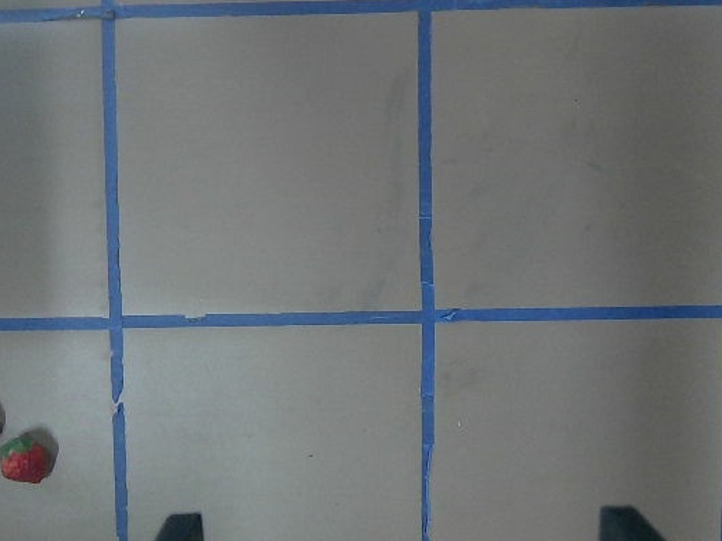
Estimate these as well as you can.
What distance is there between the spot at pixel 582,35 and the spot at pixel 701,94 (inches)? 3.9 inches
Compute the depth of the spot at pixel 701,94 in camera coordinates. (Unit: inches) 19.6 inches
From where this photo was taken, how far away is the spot at pixel 634,356 (inches)? 19.8 inches
